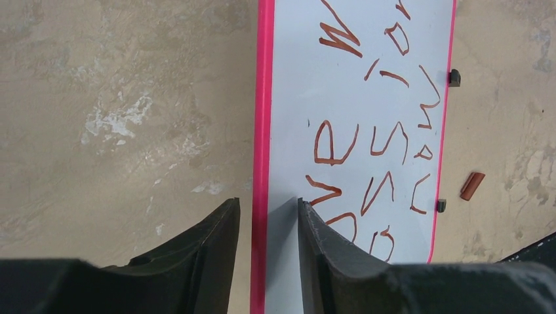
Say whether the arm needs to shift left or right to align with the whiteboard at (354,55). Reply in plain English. For the whiteboard at (354,55), it's right.
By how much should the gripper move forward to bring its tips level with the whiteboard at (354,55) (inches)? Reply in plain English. 3.4 inches or so.
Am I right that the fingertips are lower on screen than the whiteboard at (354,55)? Yes.
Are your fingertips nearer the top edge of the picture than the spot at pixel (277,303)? Yes.
